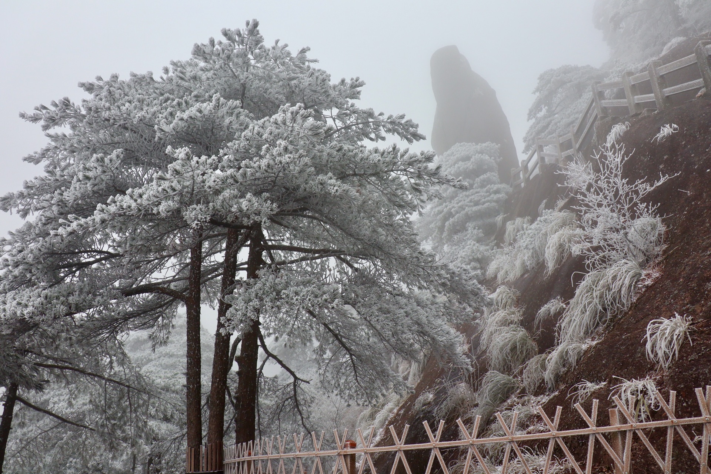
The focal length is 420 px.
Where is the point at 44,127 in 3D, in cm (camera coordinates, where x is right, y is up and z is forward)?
(-418, 147, 568)

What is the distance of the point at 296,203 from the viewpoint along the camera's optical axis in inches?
207

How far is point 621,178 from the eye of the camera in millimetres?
7102

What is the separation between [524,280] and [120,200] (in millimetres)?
7344

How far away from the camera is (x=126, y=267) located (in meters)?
5.26

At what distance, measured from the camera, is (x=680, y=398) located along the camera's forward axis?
342cm

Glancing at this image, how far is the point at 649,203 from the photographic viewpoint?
5945 mm

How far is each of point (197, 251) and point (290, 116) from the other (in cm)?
274

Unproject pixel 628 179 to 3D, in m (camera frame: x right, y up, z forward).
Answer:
(4.47, 0.94, 6.91)

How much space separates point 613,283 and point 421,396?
3.98 m

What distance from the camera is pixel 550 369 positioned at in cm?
518

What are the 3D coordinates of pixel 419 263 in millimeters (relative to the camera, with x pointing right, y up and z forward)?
(806, -336, 5352)

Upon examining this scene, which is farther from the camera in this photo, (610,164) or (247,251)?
(247,251)

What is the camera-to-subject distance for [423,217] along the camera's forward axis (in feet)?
55.7

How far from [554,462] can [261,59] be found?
20.2 feet

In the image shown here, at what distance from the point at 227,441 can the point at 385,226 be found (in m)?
6.39

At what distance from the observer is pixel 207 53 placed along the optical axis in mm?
5738

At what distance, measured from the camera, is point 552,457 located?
4.12 metres

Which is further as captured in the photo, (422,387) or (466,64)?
(466,64)

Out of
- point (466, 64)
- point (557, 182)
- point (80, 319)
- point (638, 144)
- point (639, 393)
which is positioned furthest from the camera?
point (466, 64)

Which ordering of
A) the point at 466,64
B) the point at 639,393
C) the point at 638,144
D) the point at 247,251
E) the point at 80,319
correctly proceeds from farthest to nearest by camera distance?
the point at 466,64
the point at 247,251
the point at 638,144
the point at 80,319
the point at 639,393

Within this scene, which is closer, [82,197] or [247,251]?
[82,197]

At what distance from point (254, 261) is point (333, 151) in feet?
7.41
